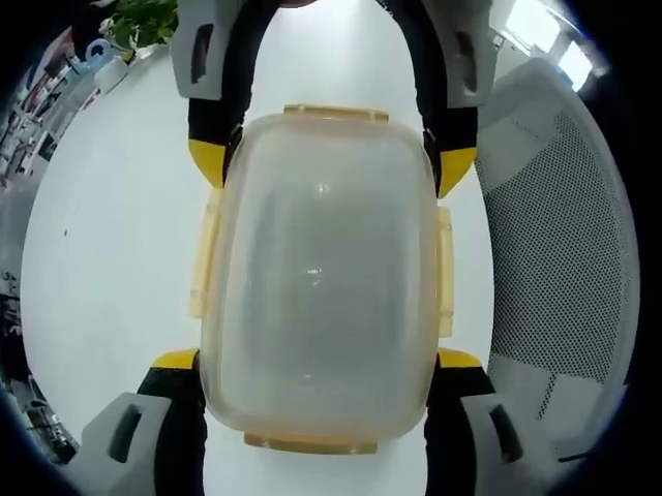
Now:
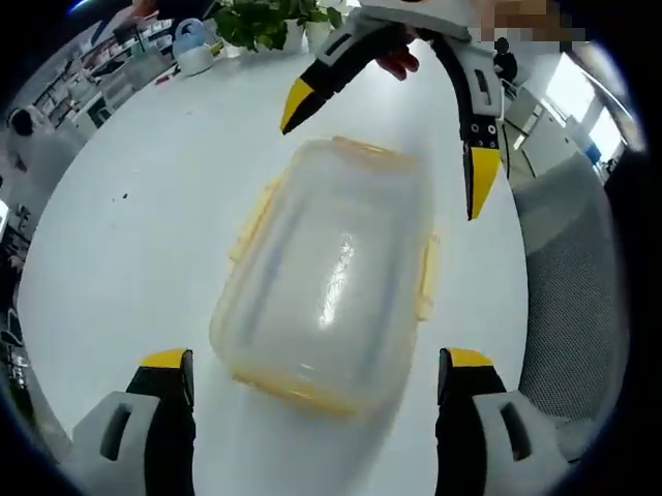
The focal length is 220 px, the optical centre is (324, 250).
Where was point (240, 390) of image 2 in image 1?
hidden
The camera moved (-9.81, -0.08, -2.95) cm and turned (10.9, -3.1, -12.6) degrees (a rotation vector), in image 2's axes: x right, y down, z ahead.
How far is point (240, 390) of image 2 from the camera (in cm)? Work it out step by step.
In image 1: hidden, so can't triangulate
Estimated depth: about 14.8 cm
